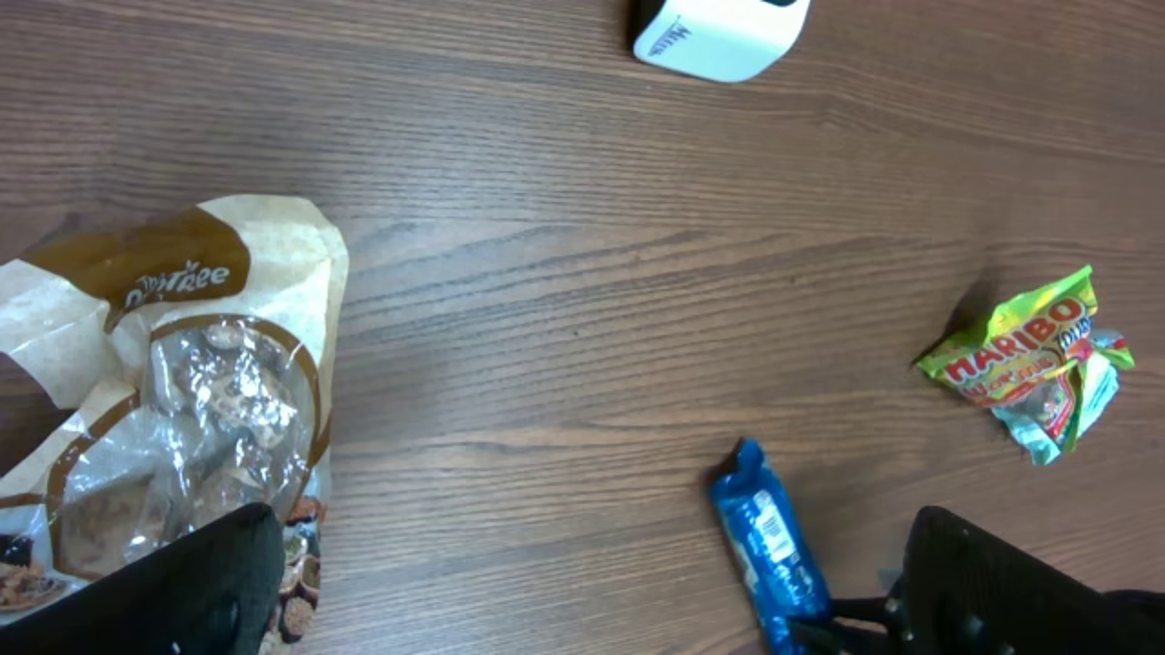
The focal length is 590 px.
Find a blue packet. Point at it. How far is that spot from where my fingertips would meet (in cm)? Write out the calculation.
Where the fingertips would meet: pixel (578, 538), depth ≈ 9.5 cm
Blue packet: pixel (754, 508), depth ≈ 38.4 cm
Forward = object depth - fingertip depth = 38.4 - 9.5 = 28.9 cm
Right of the fingertips ≈ 11.2 cm
Down from the fingertips ≈ 8.3 cm
Straight-line distance = √(forward² + right² + down²) = √(28.9² + 11.2² + 8.3²) = 32.1 cm
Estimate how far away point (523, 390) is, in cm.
35.1
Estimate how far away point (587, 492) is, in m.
0.372
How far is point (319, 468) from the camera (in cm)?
27.4
